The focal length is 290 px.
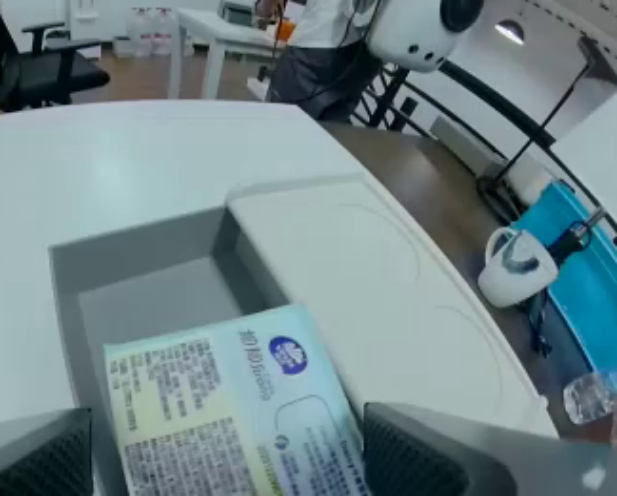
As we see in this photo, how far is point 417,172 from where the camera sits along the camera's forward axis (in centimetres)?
66.3

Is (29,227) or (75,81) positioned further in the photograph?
(75,81)

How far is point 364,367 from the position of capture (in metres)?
0.157

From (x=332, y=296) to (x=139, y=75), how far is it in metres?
3.194

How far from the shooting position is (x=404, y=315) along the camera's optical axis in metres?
0.197

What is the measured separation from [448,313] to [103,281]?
0.858 ft

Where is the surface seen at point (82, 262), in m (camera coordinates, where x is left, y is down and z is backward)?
(0.146, 0.007, -0.150)

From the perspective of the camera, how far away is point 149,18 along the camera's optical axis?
99.35 inches

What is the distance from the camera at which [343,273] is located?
0.198 metres

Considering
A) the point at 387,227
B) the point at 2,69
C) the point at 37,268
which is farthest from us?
the point at 2,69

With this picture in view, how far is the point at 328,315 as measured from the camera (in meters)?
0.170

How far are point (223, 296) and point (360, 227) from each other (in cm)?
12.3

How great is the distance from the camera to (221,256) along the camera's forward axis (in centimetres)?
24.0

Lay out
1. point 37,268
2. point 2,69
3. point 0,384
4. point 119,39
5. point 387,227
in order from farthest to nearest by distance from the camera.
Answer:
point 119,39
point 2,69
point 387,227
point 37,268
point 0,384

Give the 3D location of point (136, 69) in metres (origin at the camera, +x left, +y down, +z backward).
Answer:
(1.641, -1.922, -2.399)

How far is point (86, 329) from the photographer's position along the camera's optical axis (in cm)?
15.3

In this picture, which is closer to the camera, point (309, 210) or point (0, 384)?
point (0, 384)

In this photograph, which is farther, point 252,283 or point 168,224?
point 252,283

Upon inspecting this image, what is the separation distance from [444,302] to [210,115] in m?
0.424

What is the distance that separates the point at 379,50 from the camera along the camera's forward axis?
86.9 cm

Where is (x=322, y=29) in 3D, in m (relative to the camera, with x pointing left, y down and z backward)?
(-0.090, -0.765, -0.927)

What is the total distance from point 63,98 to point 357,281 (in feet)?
5.225

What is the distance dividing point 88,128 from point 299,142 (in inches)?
12.96
